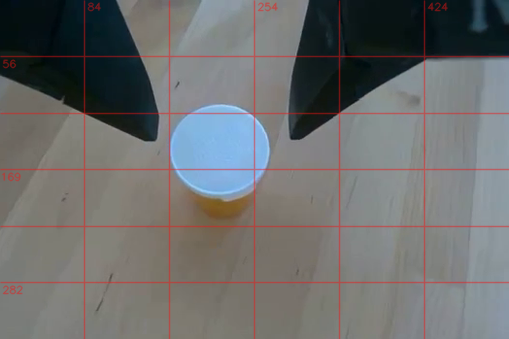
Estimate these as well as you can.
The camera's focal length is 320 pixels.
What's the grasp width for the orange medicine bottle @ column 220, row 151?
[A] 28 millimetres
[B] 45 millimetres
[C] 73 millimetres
[B]
